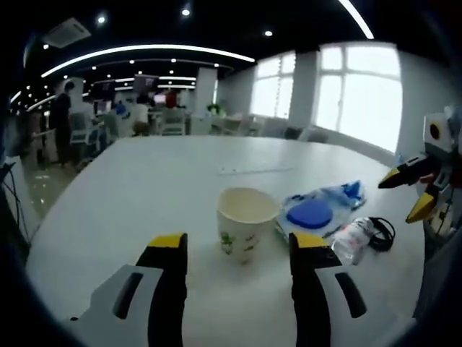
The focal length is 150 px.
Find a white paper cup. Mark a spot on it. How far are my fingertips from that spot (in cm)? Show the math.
Where the fingertips would meet: pixel (234, 228), depth: about 12.4 cm
White paper cup: pixel (247, 211), depth: about 17.6 cm
Ahead = object depth - fingertip depth = 17.6 - 12.4 = 5.2 cm
Right of the fingertips: about 1.5 cm
Down from the fingertips: about 0.0 cm
Distance = sqrt(ahead^2 + right^2 + down^2) = sqrt(5.2^2 + 1.5^2 + 0.0^2) = 5.4 cm
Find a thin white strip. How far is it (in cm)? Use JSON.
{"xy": [234, 56], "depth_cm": 341.8}
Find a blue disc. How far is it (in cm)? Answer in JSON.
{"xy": [313, 213], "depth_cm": 26.5}
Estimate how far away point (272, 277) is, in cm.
15.1
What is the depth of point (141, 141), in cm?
68.9
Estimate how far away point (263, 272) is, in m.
0.157
